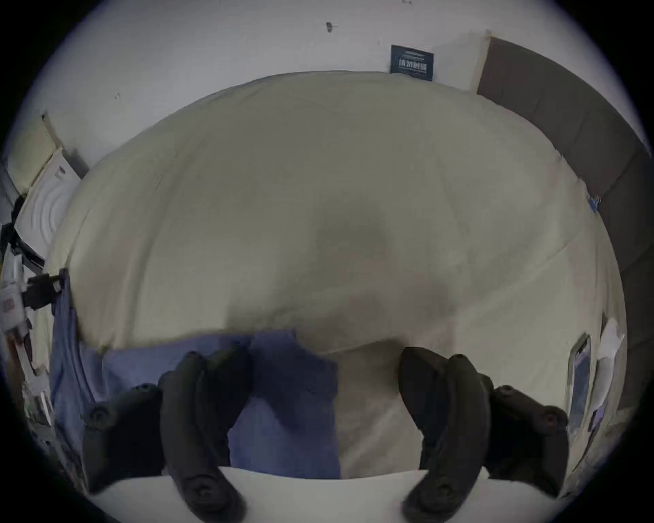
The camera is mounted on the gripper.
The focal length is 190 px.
Range to pixel (411,196) (inches)? Answer: About 5.3in
How far into the scene is pixel (333,360), counting from the camera (inches)? Answer: About 3.6in
quick q: pixel (311,385) under 1.5in from the cam? Answer yes or no. Answer: No
Who's closer to the camera, pixel (441,110) or pixel (322,312)? Answer: Pixel (322,312)
Does the gap between the lens and pixel (269,277) exceed 2in? Answer yes or no. Answer: Yes
Depth reading at pixel (220,327) (inches)? Answer: About 3.8in
Estimate, in the real 3D scene, the distance from pixel (220,327) to pixel (322,312). Use inches. Answer: About 2.4in
